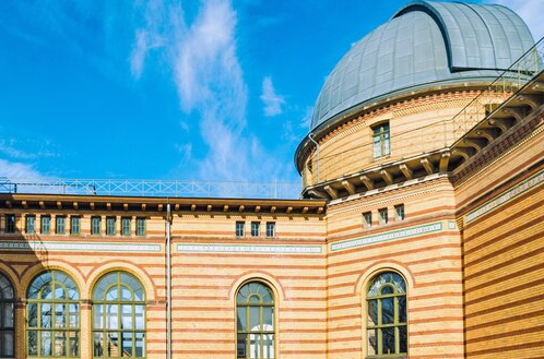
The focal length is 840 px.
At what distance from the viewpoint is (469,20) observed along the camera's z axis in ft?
136

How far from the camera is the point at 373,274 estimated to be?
38235 mm

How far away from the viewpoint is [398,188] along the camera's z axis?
3759cm

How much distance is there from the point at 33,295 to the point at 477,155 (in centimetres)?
2103

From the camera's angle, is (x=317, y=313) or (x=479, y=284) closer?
(x=479, y=284)

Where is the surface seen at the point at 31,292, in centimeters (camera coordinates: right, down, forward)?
(-1116, 526, 3893)

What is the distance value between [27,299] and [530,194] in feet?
75.3

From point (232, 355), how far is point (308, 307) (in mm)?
4284

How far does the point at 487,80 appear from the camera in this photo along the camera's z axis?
38.5m

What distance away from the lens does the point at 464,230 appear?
3511 cm

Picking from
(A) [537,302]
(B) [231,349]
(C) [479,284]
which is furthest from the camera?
(B) [231,349]

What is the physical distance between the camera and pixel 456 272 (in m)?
35.5

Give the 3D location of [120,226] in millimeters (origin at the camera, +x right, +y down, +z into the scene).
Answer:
(-7188, 2232, 39899)

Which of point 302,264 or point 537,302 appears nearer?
point 537,302

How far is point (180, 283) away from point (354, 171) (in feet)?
32.4

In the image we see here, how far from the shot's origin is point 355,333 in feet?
126

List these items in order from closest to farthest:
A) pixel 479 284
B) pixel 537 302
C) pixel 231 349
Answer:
pixel 537 302, pixel 479 284, pixel 231 349

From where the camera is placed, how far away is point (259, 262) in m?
40.4

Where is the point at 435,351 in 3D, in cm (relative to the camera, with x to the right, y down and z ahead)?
(685, 724, 3517)

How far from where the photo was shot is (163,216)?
40.2m

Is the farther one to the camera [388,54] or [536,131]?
[388,54]

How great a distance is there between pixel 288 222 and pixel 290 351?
624cm

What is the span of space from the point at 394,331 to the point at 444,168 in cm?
751
